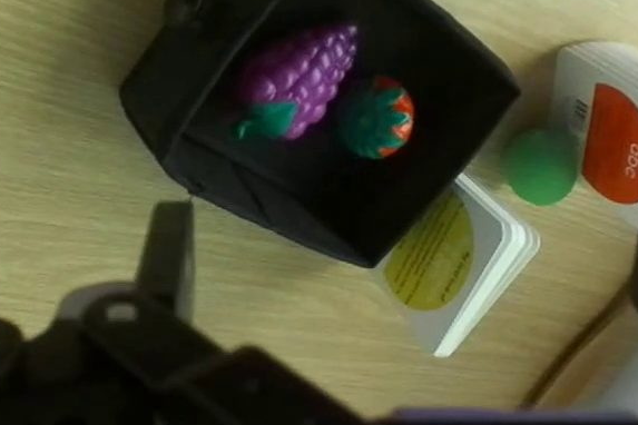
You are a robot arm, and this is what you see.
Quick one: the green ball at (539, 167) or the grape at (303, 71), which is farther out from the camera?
green ball
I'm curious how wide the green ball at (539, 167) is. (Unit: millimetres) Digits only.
50
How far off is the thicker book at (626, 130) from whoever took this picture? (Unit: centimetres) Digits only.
50.4
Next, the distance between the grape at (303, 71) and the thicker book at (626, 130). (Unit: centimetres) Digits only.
22.5
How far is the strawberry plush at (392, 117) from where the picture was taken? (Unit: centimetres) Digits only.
44.7
